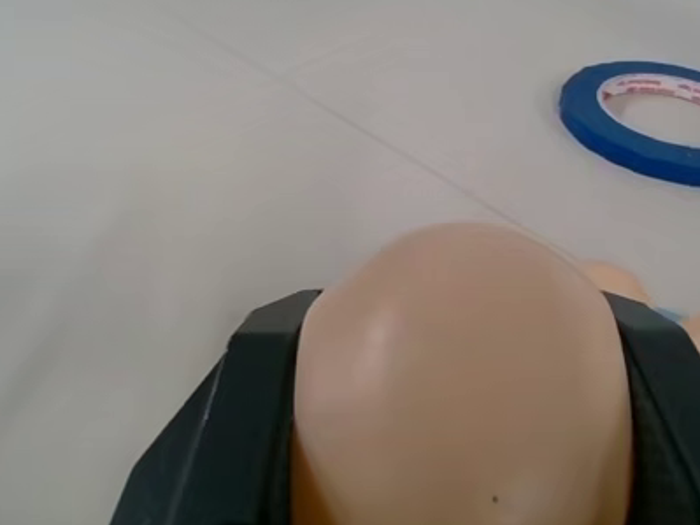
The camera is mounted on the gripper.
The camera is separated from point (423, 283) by 7.1 centimetres.
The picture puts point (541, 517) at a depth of 6.1 centimetres.
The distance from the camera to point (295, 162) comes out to 32.2 centimetres.
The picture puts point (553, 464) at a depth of 6.2 centimetres.
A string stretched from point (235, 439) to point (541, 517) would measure 2.8 centimetres.
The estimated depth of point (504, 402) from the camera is 6.3 centimetres.
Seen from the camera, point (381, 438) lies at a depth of 6.3 centimetres.
